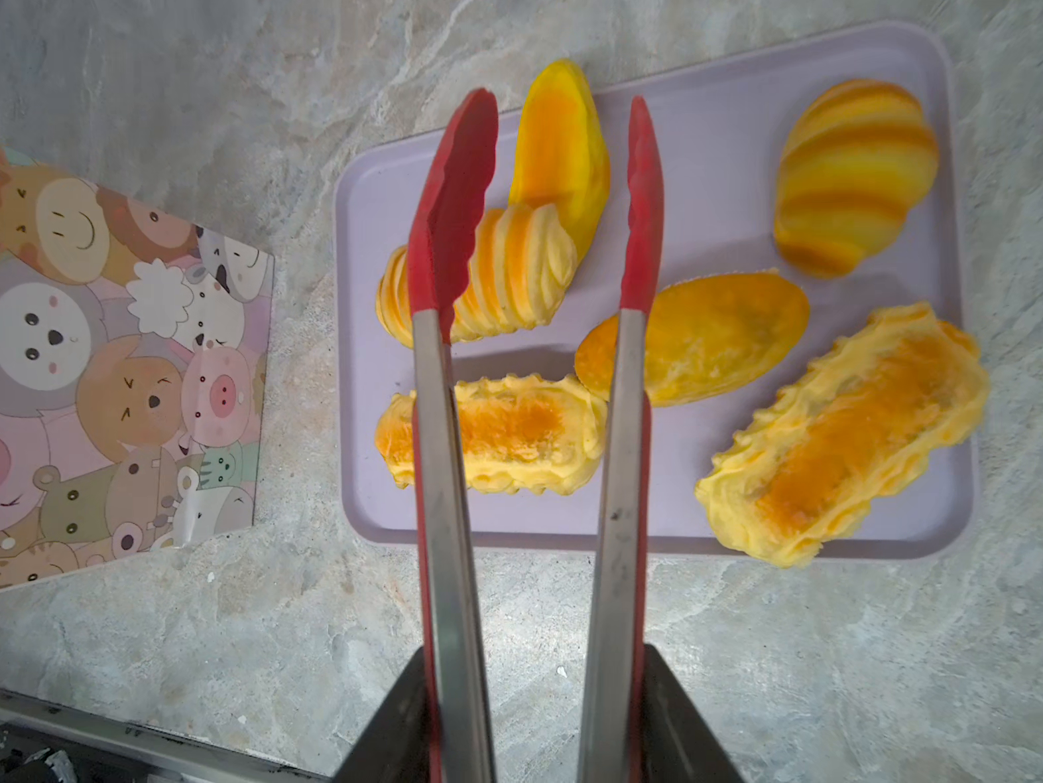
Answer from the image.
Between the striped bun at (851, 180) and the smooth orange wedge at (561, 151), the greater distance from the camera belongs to the smooth orange wedge.
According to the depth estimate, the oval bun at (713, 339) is 22.0 centimetres from the camera.
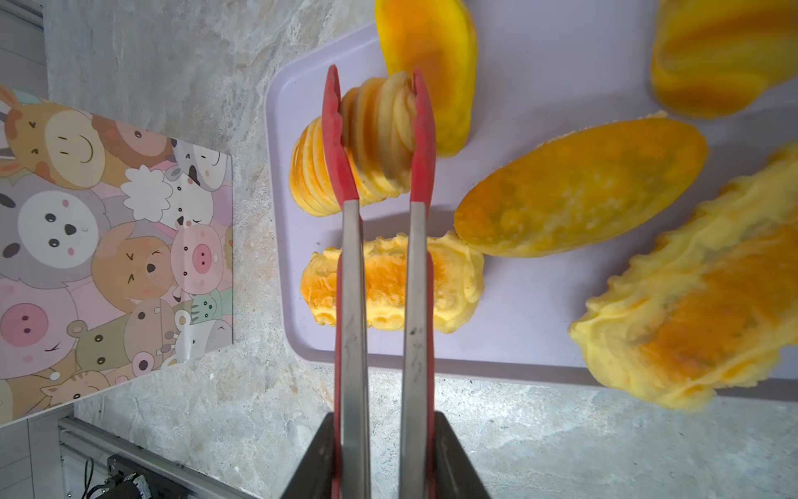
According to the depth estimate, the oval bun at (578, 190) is 14.1 centimetres from the camera.
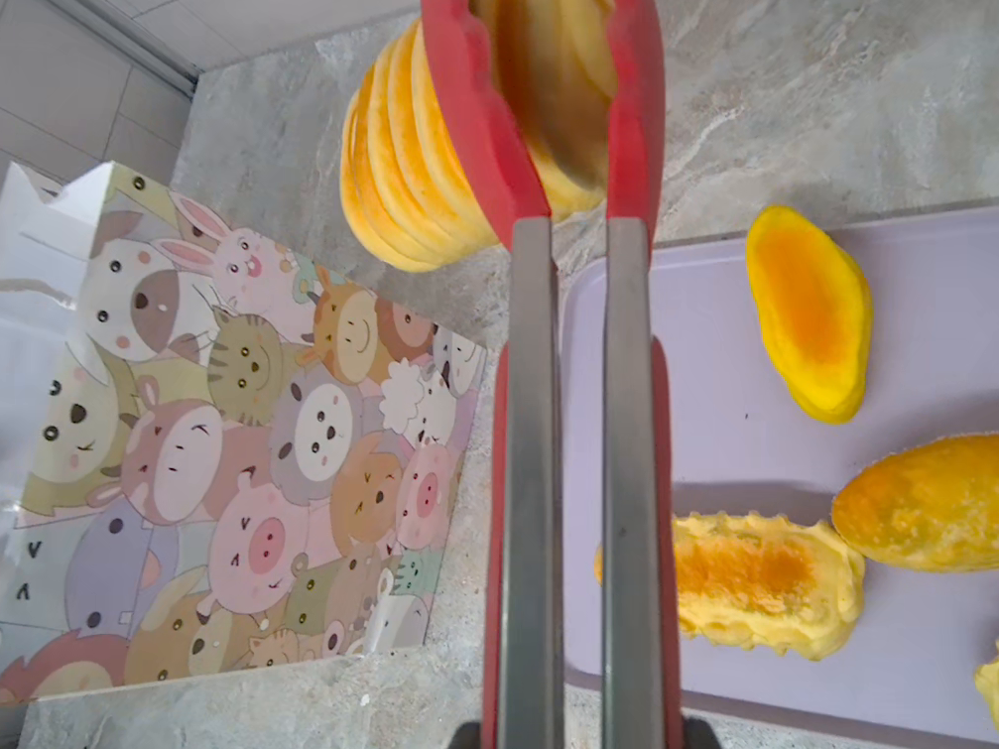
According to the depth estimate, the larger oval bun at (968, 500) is 30.7 centimetres from the camera.
